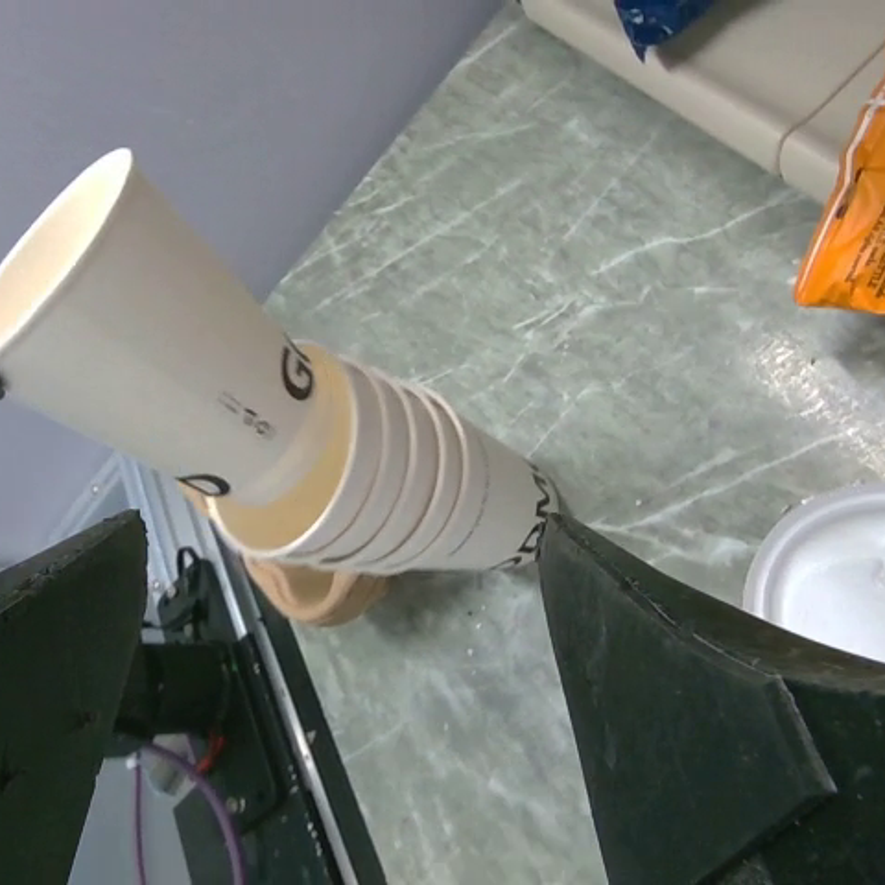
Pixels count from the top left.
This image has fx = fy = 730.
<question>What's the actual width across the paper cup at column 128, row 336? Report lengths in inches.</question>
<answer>2.8 inches or so.</answer>
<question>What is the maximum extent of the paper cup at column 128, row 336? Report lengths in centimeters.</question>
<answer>It's about 12.8 centimeters long.</answer>
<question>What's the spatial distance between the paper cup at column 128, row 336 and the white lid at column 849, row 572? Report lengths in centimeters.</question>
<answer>Close to 25.9 centimeters.</answer>
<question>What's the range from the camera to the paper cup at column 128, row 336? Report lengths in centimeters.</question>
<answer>About 20.2 centimeters from the camera.</answer>
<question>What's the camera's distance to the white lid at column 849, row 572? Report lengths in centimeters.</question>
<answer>25.9 centimeters or so.</answer>
